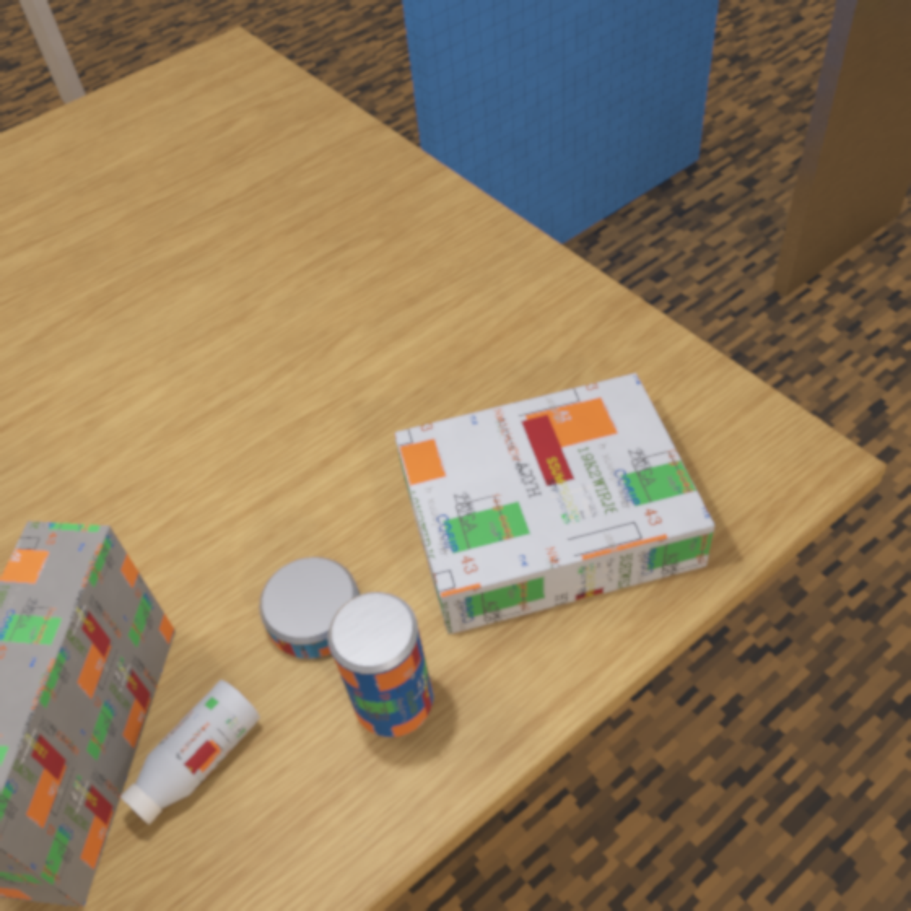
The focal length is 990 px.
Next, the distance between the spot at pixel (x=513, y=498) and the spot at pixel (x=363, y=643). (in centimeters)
20.6
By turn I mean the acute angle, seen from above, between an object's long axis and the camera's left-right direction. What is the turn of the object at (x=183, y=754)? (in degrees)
52
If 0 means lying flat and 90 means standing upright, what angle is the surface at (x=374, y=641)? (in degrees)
0
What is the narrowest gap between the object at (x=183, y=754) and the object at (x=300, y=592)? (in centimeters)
5.5
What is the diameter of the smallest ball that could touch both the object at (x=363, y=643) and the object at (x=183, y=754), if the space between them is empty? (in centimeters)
7.3
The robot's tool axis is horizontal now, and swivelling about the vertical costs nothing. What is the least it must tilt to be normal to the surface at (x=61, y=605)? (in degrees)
90
